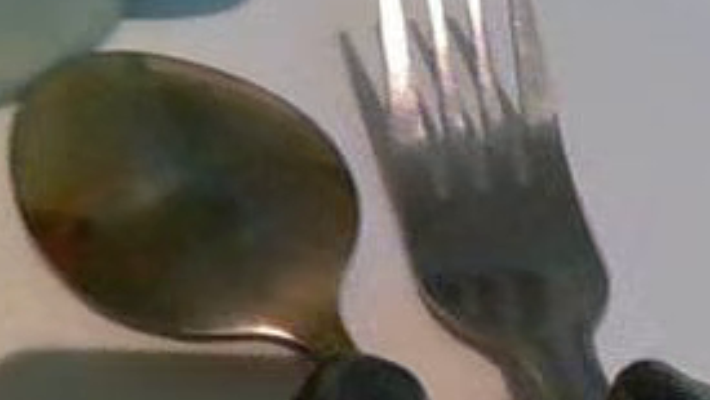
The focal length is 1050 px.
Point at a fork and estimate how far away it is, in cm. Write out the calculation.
Position in the image: (502, 249)
Edges: (410, 256), (582, 209)
Apparent size = √((582 - 410)² + (256 - 209)²) = 178 px
True size ≈ 2.6 cm
Depth = focal length × true size / apparent size = 1050 × 2.6 / 178 = 15.3 cm
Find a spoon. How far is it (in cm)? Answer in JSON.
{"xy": [192, 205], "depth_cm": 14.7}
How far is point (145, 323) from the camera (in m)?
0.141
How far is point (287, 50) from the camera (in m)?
0.176
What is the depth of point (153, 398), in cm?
13.7
